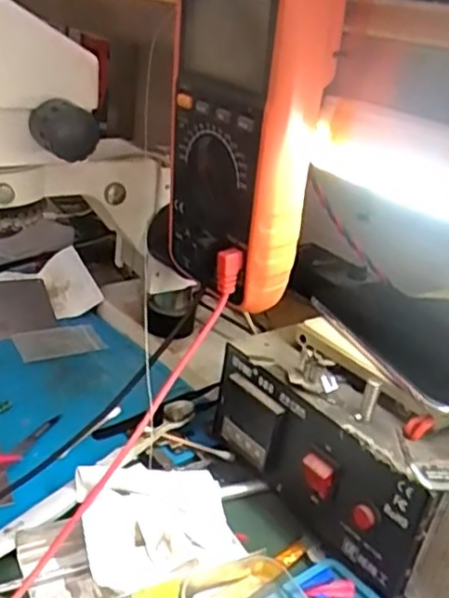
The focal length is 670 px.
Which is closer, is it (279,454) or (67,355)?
(279,454)

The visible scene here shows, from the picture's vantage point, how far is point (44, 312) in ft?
2.004

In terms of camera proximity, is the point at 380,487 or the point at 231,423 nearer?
the point at 380,487

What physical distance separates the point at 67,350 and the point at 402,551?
1.033ft

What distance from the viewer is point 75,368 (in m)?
0.542

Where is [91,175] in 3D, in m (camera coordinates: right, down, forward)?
(-0.089, -0.083, 0.443)

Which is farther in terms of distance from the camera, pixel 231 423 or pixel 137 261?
pixel 137 261

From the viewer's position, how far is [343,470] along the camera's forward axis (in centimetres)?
37.8

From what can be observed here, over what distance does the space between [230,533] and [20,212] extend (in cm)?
24.0

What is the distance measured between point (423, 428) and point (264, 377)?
10.0 centimetres

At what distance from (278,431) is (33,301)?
307 mm

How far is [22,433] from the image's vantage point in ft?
1.522

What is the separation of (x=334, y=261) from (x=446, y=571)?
37.2cm

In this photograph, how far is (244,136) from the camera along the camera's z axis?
334 millimetres

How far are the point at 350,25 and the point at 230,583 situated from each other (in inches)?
11.64

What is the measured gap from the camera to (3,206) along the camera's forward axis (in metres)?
0.407

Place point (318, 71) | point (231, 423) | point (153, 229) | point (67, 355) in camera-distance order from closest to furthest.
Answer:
point (318, 71) → point (231, 423) → point (153, 229) → point (67, 355)

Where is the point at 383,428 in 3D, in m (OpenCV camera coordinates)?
(0.088, 0.072, 0.377)

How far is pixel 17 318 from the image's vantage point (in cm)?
58.8

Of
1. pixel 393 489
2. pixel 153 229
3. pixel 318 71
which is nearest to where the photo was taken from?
pixel 318 71

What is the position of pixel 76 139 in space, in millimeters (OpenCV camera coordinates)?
(-81, -87, 363)

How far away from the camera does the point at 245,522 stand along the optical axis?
42.2cm

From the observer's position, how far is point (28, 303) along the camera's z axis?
61.4 centimetres
